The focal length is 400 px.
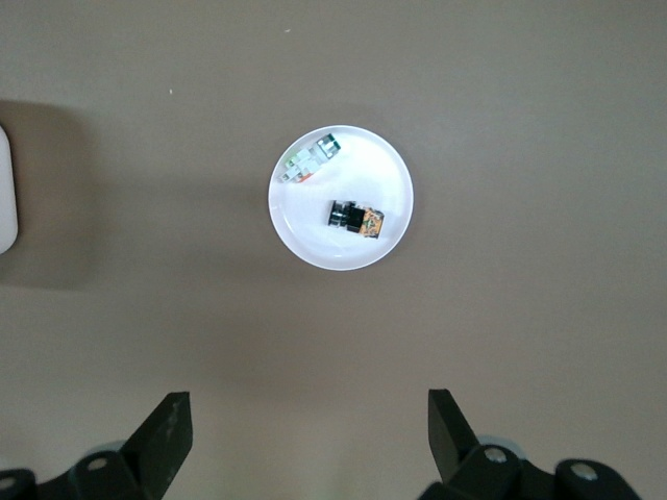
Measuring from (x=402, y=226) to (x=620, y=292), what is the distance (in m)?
0.31

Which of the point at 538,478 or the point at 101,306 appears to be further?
the point at 101,306

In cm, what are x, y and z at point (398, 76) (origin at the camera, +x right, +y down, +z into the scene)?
(7.7, -21.4, 49.2)

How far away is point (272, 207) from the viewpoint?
522 mm

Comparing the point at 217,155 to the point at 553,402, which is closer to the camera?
the point at 217,155

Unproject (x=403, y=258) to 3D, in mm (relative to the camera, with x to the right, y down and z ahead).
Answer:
(91, 10, 542)

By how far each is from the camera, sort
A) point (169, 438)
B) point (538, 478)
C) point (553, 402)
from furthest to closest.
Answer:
1. point (553, 402)
2. point (169, 438)
3. point (538, 478)

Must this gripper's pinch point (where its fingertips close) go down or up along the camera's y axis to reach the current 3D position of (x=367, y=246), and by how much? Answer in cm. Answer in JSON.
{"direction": "up", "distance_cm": 6.7}

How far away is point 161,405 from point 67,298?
1.842 feet

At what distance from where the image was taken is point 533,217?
0.52m

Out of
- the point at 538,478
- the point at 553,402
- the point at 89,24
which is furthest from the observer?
the point at 553,402

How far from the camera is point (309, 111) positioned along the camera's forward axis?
50.8 cm

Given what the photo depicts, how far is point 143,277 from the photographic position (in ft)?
1.88

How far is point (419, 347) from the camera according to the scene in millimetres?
570

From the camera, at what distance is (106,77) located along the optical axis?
51.3cm

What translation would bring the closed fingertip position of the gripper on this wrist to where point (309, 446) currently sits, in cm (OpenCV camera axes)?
(-3.1, 24.0, 45.3)

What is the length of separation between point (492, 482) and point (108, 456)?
98 mm

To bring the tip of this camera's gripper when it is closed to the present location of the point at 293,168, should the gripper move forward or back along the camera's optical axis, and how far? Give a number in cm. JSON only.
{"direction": "forward", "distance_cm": 32.6}

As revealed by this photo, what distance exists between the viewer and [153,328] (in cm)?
58.9

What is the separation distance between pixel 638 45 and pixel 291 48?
40.9 cm

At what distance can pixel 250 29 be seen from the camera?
0.49m

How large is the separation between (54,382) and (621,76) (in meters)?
0.89

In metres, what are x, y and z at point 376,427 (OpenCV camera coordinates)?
(0.061, 0.264, 0.602)

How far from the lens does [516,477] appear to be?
9.6 cm

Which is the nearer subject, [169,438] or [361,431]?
[169,438]

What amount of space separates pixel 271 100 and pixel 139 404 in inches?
19.51

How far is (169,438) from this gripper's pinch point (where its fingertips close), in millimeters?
55
